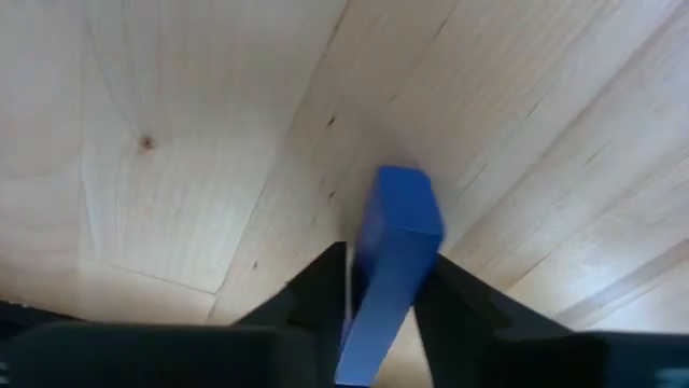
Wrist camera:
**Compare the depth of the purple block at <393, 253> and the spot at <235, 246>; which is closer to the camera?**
the purple block at <393, 253>

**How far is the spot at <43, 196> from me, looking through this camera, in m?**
~0.101 m

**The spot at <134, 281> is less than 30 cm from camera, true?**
yes

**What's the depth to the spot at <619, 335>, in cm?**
~3.5 cm

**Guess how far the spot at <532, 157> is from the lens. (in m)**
~0.093 m

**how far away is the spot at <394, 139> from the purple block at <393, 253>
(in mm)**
~30 mm

